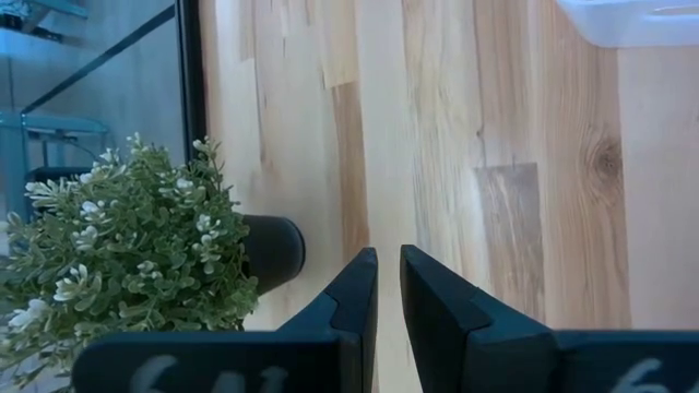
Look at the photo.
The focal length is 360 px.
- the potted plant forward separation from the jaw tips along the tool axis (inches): 3.2
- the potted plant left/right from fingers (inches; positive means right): -5.2
